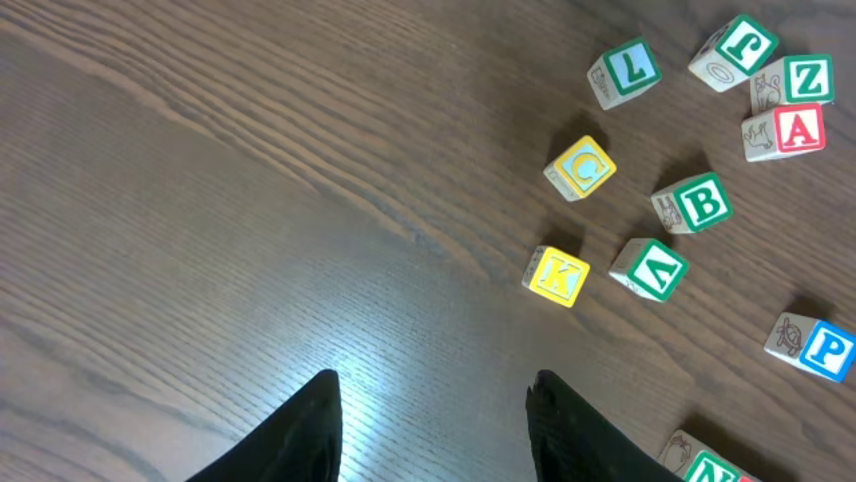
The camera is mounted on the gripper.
the block at pixel x=581, y=169 camera range: 27.4 centimeters
the block at pixel x=581, y=169 lateral side: Right
the wooden cube at pixel x=557, y=272 camera depth: 27.4 centimeters
side offset the wooden cube at pixel x=557, y=272: Right 8.0 centimeters
